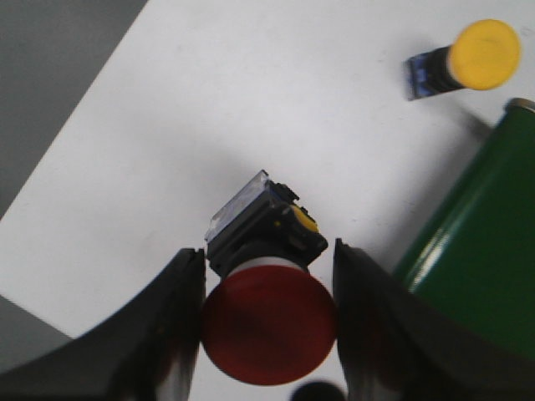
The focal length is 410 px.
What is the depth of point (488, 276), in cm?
23.9
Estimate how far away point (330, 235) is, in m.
0.304
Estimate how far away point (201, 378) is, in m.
0.307
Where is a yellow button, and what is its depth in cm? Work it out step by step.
Pixel: (483, 56)
Edge pixels: (462, 85), (508, 26)
Size in the image = sqrt((508 - 462)^2 + (85 - 26)^2) = 75 px
Real size: about 3.9 cm
Distance = focal length * real size / size in the image = 410 * 3.9 / 75 = 21.3 cm
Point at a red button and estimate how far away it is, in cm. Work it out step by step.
Pixel: (270, 315)
Edge pixels: (202, 325), (336, 325)
Size in the image = 336 - 202 = 134 px
Real size: about 3.6 cm
Distance = focal length * real size / size in the image = 410 * 3.6 / 134 = 11.0 cm
